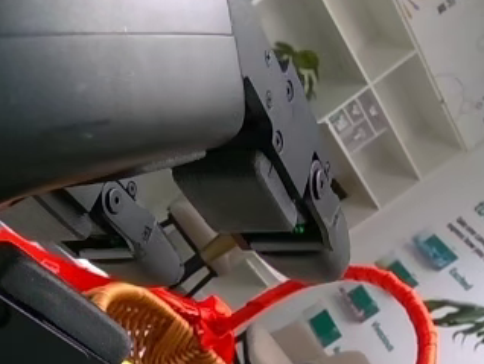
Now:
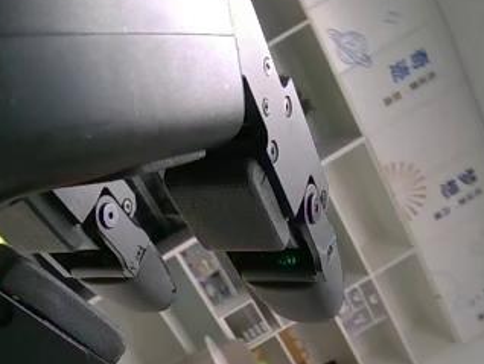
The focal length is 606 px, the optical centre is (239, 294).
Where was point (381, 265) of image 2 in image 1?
[380, 72]
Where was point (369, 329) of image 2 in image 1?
[369, 144]
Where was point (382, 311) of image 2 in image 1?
[383, 122]
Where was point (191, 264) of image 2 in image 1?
hidden
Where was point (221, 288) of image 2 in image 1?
hidden
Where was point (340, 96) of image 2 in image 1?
out of view
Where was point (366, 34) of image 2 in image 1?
out of view
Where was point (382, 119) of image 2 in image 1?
out of view
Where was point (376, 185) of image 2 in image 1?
out of view
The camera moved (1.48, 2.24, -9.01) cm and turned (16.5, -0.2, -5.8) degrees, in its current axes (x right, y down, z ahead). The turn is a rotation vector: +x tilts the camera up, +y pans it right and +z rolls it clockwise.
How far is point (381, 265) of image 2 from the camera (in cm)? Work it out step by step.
Same point in image 1: (380, 72)
Lens distortion: small
With the camera's turn undone = (380, 72) rotated by (-16.5, 0.2, 5.8) degrees = (386, 270)
Disparity in x = 386 - 381 = 5 px, too small to triangulate
Estimated depth ~ 399.0 cm
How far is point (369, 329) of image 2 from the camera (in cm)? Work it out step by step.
Same point in image 1: (369, 144)
Lens distortion: small
With the camera's turn undone = (369, 144) rotated by (-16.5, 0.2, 5.8) degrees = (373, 335)
Disparity in y = 335 - 329 = 6 px, too small to triangulate
Estimated depth ~ 424.4 cm
